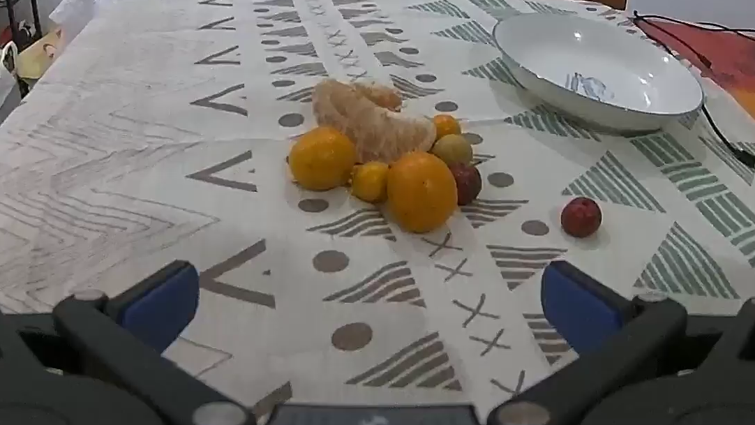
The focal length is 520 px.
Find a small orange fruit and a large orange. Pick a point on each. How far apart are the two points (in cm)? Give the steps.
Small orange fruit: pixel (322, 159), depth ≈ 30.1 cm
Large orange: pixel (422, 197), depth ≈ 27.7 cm
Difference in the image plane ≈ 5.9 cm
Depth difference = 30.1 - 27.7 = 2.4 cm
Straight-line distance = sqrt(difference in the image plane^2 + depth difference^2) = sqrt(5.9^2 + 2.4^2) = 6.4 cm
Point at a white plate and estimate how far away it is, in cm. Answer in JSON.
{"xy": [589, 68], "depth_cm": 49.1}
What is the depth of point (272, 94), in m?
0.394
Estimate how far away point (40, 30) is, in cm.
167.1
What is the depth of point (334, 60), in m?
0.459
